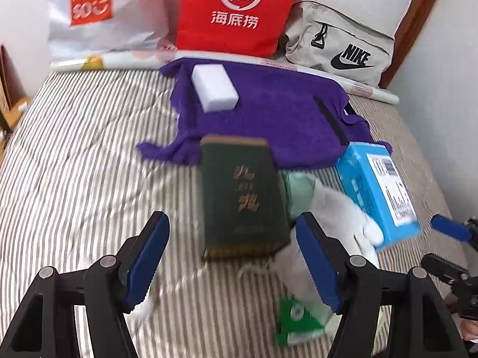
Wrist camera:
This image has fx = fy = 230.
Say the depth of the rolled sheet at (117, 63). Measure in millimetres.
359 millimetres
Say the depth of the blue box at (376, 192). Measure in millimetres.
257 millimetres
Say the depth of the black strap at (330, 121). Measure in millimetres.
409 millimetres
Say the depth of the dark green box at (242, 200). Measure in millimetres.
205 millimetres
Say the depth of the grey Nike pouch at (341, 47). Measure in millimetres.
457 millimetres
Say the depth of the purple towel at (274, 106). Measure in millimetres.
396 millimetres
